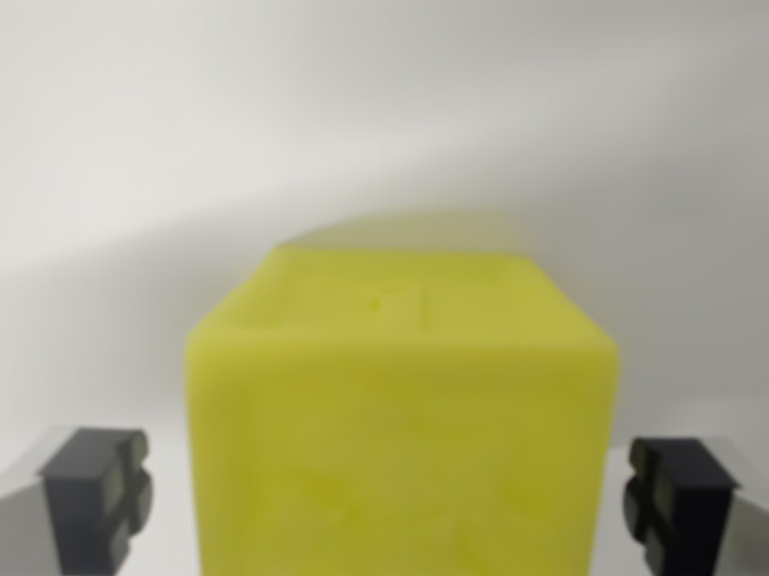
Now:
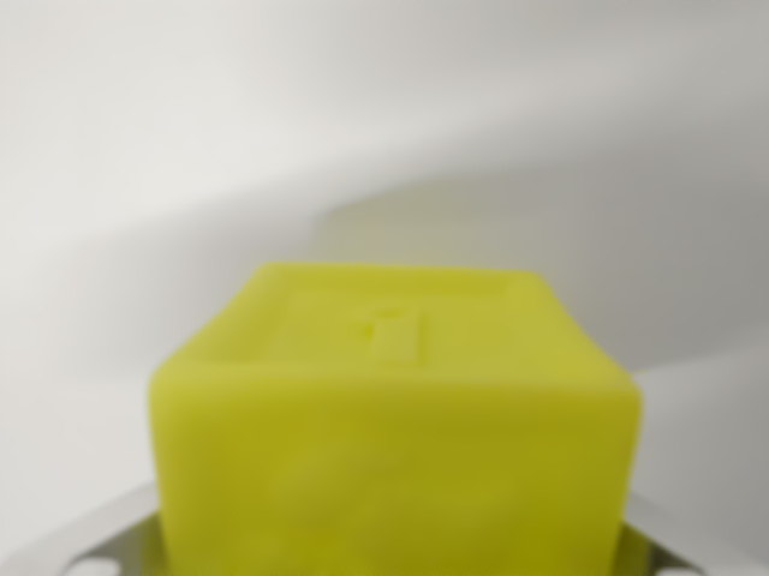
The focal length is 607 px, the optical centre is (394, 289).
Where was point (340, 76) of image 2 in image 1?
[327, 64]
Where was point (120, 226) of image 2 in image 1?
[61, 247]
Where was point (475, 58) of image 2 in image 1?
[493, 42]
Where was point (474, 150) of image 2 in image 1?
[490, 156]
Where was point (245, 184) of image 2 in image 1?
[212, 196]
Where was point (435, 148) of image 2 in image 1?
[443, 153]
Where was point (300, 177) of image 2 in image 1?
[279, 188]
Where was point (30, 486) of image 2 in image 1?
out of view
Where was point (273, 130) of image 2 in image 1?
[245, 131]
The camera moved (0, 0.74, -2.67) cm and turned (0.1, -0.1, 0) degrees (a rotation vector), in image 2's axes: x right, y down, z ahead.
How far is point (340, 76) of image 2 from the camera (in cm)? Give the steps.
Match in image 1: (327, 64)
Lens distortion: small
Without the rotation = (327, 64) rotated by (-0.1, 0.1, 0) degrees = (328, 65)
Shift in x = 328 − 340 = -12 px
Pixels from centre = 328 − 394 = -66 px
Depth = (focal length × move right − pixels from centre × move ahead) / shift = (607 × 0 − (-66) × (-2.67)) / (-12) = (0 − 176.22) / (-12) = -176.22 / (-12) = 14.7 cm
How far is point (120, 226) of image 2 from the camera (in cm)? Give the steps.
Match in image 1: (61, 247)
Lens distortion: small
Without the rotation = (61, 247) rotated by (-0.1, 0.1, 0) degrees = (62, 248)
Shift in x = 62 − 120 = -58 px
Pixels from centre = 62 − 394 = -332 px
Depth = (focal length × move right − pixels from centre × move ahead) / shift = (607 × 0 − (-332) × (-2.67)) / (-58) = (0 − 886.44) / (-58) = -886.44 / (-58) = 15.3 cm
